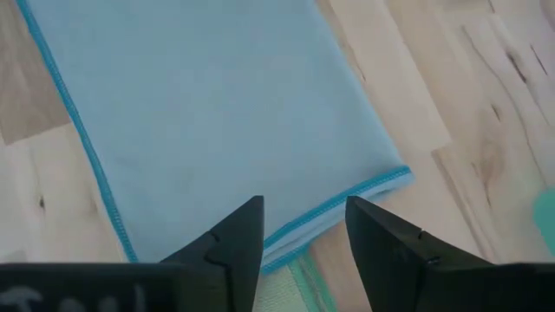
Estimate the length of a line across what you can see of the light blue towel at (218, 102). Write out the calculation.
True size ≈ 20.2 cm
Edge pixels: (90, 158), (340, 51)
Size in the image = sqrt((340 - 90)^2 + (158 - 51)^2) = 272 px
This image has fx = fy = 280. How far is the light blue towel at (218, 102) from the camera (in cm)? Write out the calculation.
Distance from the camera = focal length * true size / size in the image = 280 * 20.2 / 272 = 20.8 cm
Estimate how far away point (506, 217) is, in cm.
21.0
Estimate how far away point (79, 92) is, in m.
0.205
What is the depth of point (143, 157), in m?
0.200
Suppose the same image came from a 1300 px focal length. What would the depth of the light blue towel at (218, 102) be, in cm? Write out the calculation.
Distance from the camera = focal length * true size / size in the image = 1300 * 20.2 / 272 = 96.5 cm
